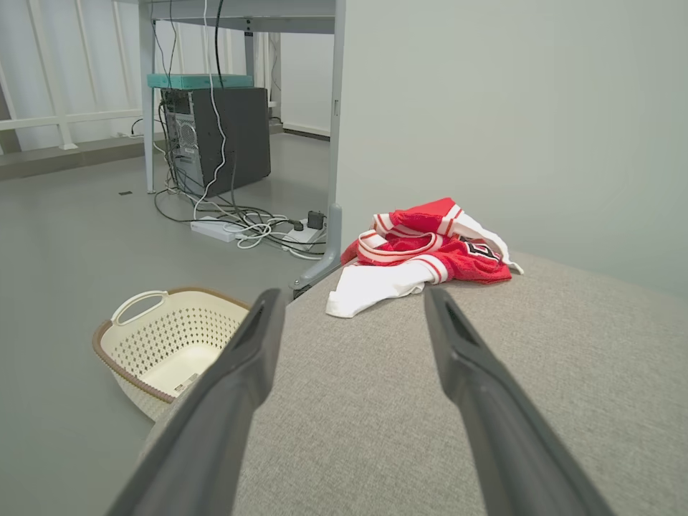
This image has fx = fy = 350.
camera range to the computer tower @ (216,140)	1.64 m.
camera range to the spot at (289,462)	0.22 m.
camera range to the spot at (228,305)	0.75 m.
camera range to the spot at (107,97)	2.17 m.
camera range to the spot at (600,279)	0.44 m.
camera range to the spot at (227,107)	1.61 m.
